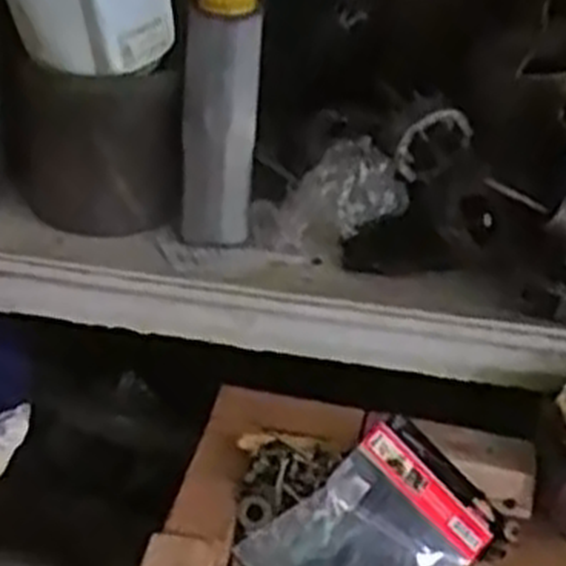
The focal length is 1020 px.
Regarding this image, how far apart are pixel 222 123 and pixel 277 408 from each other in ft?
0.720

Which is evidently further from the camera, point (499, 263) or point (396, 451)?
point (499, 263)

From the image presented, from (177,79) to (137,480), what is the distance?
0.338 metres

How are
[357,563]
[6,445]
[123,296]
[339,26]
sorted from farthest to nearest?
1. [339,26]
2. [123,296]
3. [6,445]
4. [357,563]

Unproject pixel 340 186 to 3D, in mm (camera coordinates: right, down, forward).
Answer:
(42, -72, 781)

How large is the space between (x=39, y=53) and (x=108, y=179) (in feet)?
0.375

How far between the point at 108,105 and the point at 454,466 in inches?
14.55

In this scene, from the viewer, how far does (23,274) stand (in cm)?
80.3

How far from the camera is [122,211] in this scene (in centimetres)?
86.1

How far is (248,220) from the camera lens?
82.5cm

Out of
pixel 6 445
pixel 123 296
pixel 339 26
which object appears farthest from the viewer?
pixel 339 26

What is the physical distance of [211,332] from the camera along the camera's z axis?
78.9 cm

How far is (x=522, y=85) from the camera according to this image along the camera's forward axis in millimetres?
776

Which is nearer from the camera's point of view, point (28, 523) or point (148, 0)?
point (148, 0)

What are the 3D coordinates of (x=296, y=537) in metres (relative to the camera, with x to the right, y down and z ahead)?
(0.008, 0.155, 0.620)

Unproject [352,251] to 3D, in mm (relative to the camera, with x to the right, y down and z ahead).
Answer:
(55, -25, 820)

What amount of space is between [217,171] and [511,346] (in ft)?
0.841

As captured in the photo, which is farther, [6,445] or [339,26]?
[339,26]

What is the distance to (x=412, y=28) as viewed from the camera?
0.908m

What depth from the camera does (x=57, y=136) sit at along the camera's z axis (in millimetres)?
810

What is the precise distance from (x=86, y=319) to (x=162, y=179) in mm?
134

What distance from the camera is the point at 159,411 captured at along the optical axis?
875mm

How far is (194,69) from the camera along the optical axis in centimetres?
77.8
